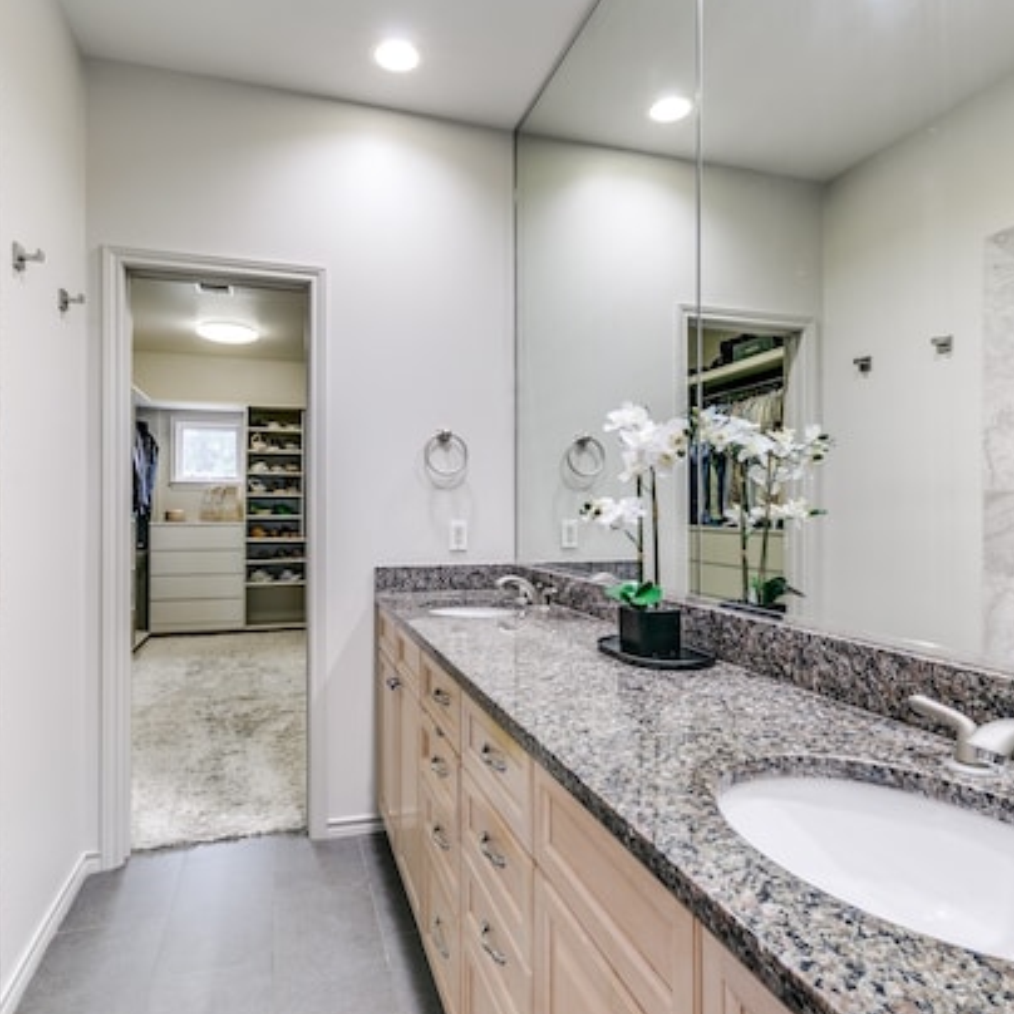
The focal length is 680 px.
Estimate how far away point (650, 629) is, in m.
1.520
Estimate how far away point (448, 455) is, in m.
2.635
